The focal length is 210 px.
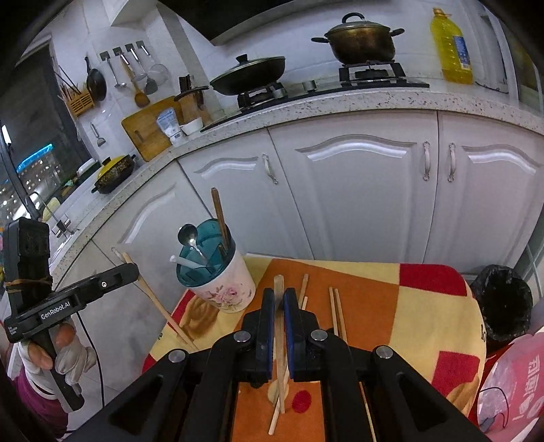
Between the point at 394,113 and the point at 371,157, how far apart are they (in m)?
0.135

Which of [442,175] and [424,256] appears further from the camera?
[424,256]

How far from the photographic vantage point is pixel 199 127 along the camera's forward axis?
2.836ft

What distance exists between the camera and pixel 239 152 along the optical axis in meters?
0.613

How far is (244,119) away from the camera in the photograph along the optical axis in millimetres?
493

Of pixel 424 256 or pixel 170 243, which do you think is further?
pixel 170 243

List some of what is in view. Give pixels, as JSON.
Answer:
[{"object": "black-lined bin", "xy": [506, 302]}]

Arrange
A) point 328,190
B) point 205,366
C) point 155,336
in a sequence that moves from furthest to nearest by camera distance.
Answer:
point 155,336, point 328,190, point 205,366

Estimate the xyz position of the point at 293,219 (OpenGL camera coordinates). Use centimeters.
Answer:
(7.1, 7.9, -75.0)

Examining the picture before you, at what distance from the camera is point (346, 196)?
57.8 cm

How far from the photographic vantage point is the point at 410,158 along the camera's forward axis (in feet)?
1.322

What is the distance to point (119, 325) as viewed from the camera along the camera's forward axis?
1.886ft

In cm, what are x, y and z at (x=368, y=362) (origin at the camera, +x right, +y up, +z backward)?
(3.8, -4.8, -6.7)

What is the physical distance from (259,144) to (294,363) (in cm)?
59.5

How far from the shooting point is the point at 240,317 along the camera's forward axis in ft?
1.212

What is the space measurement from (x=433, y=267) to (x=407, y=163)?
0.904 ft

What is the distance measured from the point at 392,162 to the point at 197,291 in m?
0.515

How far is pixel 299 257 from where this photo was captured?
915 mm
